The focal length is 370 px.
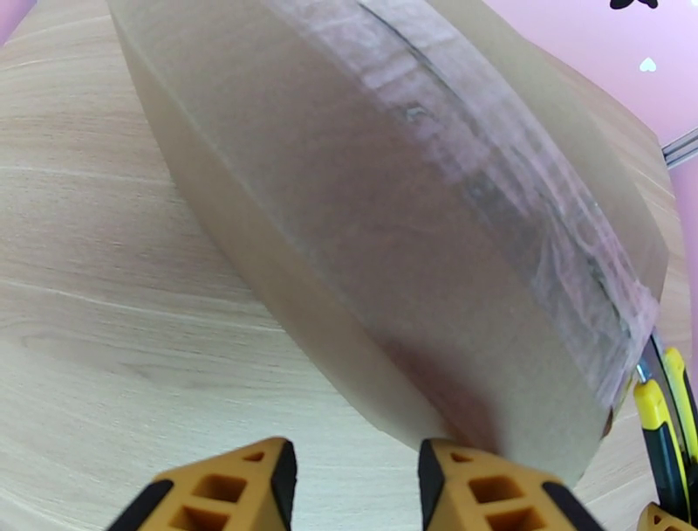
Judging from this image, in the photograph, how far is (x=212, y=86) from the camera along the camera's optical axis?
2.82 inches

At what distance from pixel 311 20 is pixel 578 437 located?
0.140 m

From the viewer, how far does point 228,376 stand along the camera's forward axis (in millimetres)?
215

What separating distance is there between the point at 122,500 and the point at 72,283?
0.510 ft

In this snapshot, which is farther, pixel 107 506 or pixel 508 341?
pixel 107 506

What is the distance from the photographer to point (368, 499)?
0.220 m

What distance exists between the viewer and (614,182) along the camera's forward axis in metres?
0.109

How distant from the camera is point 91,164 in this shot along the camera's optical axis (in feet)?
0.698

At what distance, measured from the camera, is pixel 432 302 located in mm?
79

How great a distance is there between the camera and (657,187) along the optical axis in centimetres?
43.5

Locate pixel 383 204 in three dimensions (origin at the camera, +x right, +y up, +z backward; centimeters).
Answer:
(0.6, 1.4, -7.8)

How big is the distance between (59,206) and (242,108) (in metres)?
0.233

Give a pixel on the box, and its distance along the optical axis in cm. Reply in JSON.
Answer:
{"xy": [393, 218], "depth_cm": 7.8}

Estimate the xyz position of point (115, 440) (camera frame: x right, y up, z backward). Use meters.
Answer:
(-0.158, -0.112, -0.181)

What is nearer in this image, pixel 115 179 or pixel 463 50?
pixel 463 50

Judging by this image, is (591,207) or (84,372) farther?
(84,372)

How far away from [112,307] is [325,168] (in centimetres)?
20.4

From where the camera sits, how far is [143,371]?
0.652 feet

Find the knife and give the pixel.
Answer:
(658, 437)
